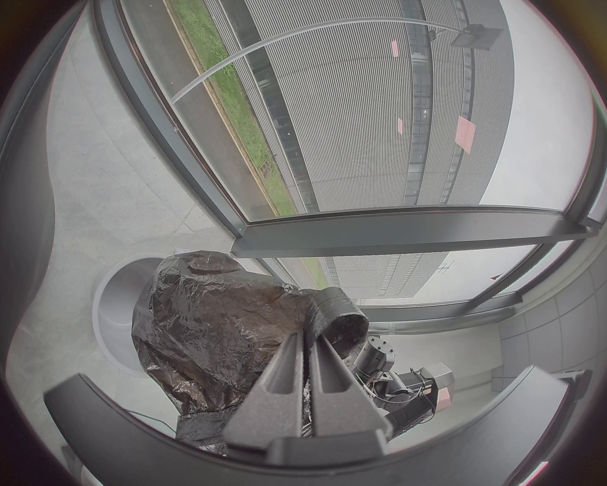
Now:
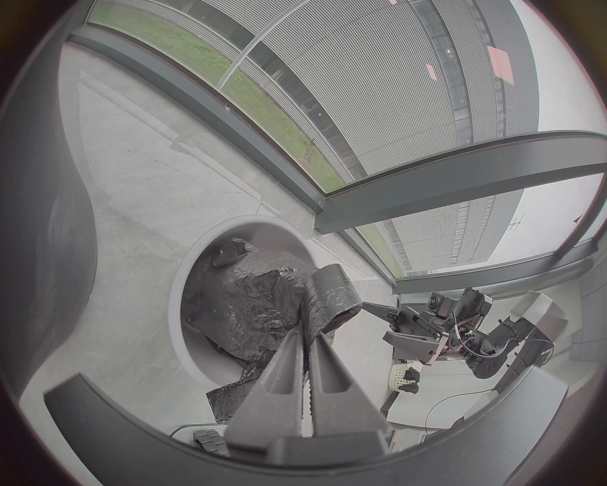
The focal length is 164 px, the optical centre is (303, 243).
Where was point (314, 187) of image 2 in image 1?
[238, 214]
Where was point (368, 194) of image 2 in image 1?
[281, 232]
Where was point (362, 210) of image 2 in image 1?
[271, 245]
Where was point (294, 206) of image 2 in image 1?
[215, 229]
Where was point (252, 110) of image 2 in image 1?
[196, 136]
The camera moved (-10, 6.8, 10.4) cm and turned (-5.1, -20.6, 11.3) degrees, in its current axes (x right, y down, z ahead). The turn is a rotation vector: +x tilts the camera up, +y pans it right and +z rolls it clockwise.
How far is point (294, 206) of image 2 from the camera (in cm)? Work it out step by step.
In image 1: (215, 229)
Lens distortion: too large to triangulate
Depth by eye ≈ 61.3 cm
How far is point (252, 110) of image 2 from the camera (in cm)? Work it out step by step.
In image 1: (196, 136)
Lens distortion: too large to triangulate
Depth by eye ≈ 40.3 cm
